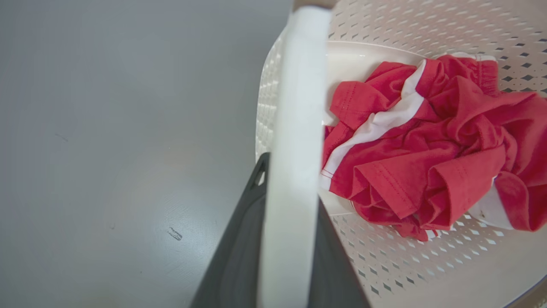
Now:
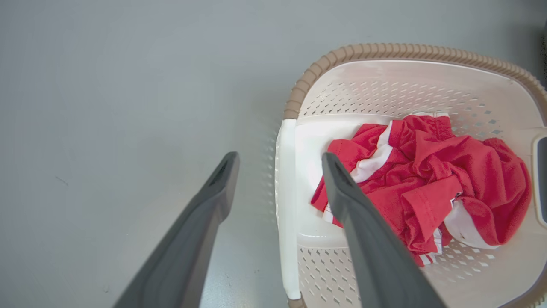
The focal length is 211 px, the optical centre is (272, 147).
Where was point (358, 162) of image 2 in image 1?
[372, 115]
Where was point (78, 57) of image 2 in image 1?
out of view
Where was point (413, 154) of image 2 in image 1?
[447, 109]
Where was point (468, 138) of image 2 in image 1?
[534, 96]
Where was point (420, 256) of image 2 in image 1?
[426, 231]
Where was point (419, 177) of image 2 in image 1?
[453, 142]
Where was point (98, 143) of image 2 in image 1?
out of view
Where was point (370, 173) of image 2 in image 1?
[384, 130]
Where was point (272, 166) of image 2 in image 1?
[253, 115]
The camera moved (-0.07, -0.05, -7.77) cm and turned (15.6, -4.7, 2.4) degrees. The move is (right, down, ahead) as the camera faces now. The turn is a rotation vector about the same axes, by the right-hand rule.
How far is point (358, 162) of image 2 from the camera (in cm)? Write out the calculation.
Match in image 1: (372, 115)
Lens distortion: small
Corrected for the turn = (372, 115) rotated by (-15.6, 4.7, -2.4) degrees = (393, 168)
Shift in x = 393 - 358 = 35 px
Pixels from centre = 393 - 272 = 121 px
Depth = (focal length · move right - pixels from centre · move ahead) / shift = (211 · (-0.07) - 121 · (-7.77)) / 35 = (-14.77 - (-940.17)) / 35 = 925.4 / 35 = 26.4 cm
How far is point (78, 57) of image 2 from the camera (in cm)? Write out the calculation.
Match in image 1: out of view, so can't triangulate
Estimated depth ≈ 23.2 cm
